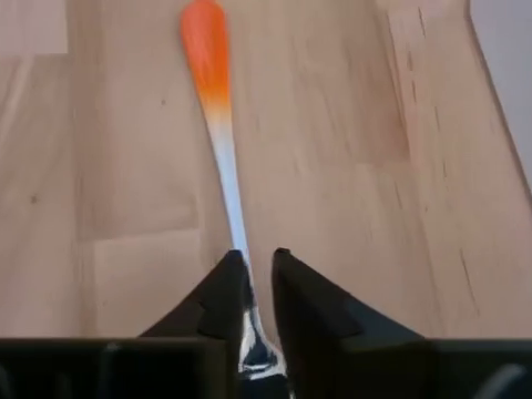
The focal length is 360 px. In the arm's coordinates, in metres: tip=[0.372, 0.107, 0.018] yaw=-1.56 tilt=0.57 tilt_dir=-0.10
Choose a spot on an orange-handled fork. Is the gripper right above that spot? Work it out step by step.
Orange-handled fork: at (221, 132)
Where the gripper would land: (248, 265)
Offset right in the image ≈ -0.011 m
Offset up in the image ≈ 0.053 m
Image right, in the arm's axes = (cos(yaw), sin(yaw)) = (cos(-1.56), sin(-1.56)) = (0.011, -1.000)
Image up, in the arm's axes = (-sin(yaw), cos(yaw)) = (1.000, 0.011)
Move = offset right × image right + offset up × image up = -0.011 × (0.011, -1.000) + 0.053 × (1.000, 0.011) = (0.053, 0.012) m
Target = tip + move = (0.372, 0.107) + (0.053, 0.012) = (0.425, 0.119) m
Length of the move = √(0.053² + 0.012²) = 0.054 m
Lined up (within 0.02 m)? 0.054 ≥ 0.02, so no
